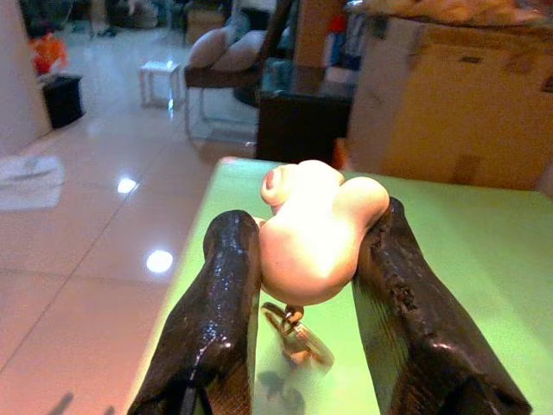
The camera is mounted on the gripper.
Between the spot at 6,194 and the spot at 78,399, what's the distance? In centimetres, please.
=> 96.3 cm
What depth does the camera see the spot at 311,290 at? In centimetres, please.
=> 8.5 cm
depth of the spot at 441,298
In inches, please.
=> 2.5 in
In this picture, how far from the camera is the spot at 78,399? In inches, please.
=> 30.3 in
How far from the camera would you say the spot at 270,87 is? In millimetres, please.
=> 1013 mm
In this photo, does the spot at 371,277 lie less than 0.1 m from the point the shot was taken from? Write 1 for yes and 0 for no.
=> 1
